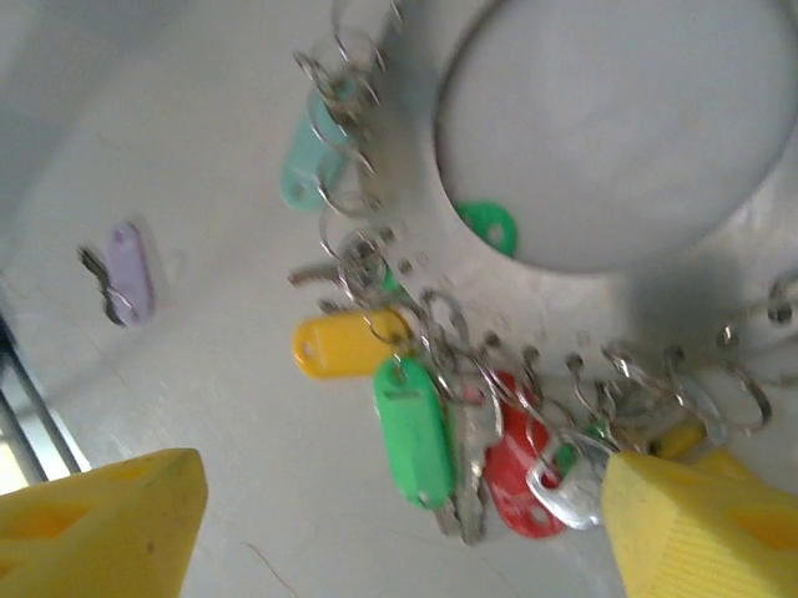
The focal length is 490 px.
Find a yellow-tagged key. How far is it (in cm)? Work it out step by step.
Pixel: (337, 345)
Edge pixels: (349, 313), (353, 376)
Size in the image = √((353 − 349)² + (376 − 313)²) = 63 px
Physical size ≈ 2.2 cm
Distance = focal length × physical size ÷ size in the image = 490 × 2.2 ÷ 63 = 17.1 cm
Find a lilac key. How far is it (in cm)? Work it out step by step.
Pixel: (129, 274)
Edge pixels: (118, 226), (137, 322)
Size in the image = √((137 − 118)² + (322 − 226)²) = 98 px
Physical size ≈ 4.7 cm
Distance = focal length × physical size ÷ size in the image = 490 × 4.7 ÷ 98 = 23.5 cm
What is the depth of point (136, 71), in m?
0.224
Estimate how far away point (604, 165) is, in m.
0.129
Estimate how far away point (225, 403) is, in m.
0.200
